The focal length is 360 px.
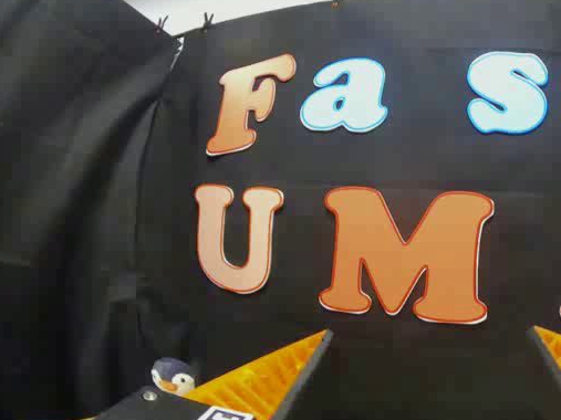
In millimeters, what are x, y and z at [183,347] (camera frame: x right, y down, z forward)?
(-337, 464, 1020)

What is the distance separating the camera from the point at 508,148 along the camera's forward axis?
1.988ft

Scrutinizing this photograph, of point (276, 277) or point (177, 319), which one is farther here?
point (177, 319)

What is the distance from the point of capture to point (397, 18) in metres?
0.79

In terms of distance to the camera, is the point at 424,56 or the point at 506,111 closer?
the point at 506,111

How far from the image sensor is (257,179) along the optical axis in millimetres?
916

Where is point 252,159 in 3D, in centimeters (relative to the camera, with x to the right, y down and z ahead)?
(-7.5, -14.4, 93.5)

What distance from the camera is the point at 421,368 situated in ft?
2.12

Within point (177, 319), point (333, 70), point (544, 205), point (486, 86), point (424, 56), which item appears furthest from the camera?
point (177, 319)

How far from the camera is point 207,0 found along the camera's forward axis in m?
1.37

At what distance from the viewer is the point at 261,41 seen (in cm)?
101.2

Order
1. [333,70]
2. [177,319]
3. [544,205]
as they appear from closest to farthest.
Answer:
[544,205] → [333,70] → [177,319]

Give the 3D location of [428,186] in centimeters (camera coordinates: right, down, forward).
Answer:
(29.6, -5.4, 68.3)

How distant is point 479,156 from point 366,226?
11.32 inches

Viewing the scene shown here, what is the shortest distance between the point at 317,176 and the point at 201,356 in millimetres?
677

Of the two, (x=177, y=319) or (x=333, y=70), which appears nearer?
(x=333, y=70)

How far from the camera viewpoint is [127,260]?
3.573 ft

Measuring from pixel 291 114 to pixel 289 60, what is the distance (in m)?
0.20

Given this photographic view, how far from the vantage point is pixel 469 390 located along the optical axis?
1.915 ft

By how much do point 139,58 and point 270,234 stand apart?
0.87m

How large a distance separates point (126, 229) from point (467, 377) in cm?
103.9

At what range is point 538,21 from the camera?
59.2cm

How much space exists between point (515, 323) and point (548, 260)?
0.16 meters
